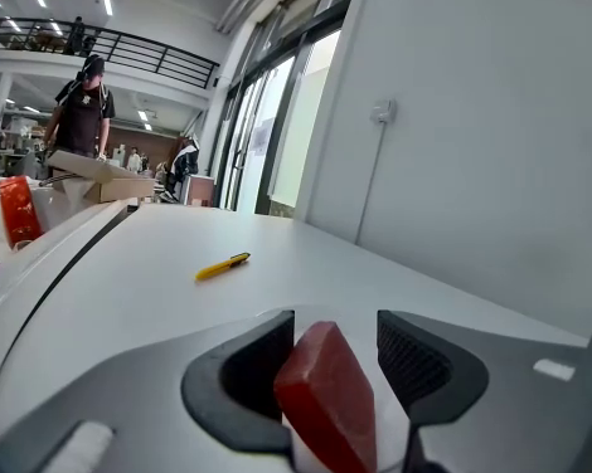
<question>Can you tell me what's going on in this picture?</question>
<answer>A gripper holds a red object over a white table with a yellow and black pen-like item on it, while a person in dark clothes stands by an open box in a bright, high-ceilinged room.</answer>
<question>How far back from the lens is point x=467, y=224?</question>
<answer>~38.7 cm</answer>
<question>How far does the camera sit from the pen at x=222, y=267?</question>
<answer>~28.3 cm</answer>
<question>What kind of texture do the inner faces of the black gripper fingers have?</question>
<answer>A fine, ridged texture</answer>
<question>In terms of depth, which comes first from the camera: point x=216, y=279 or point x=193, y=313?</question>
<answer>point x=193, y=313</answer>
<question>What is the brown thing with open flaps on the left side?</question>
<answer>It is an open cardboard box.</answer>
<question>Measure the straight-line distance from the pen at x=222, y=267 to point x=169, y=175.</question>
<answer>~439.8 cm</answer>
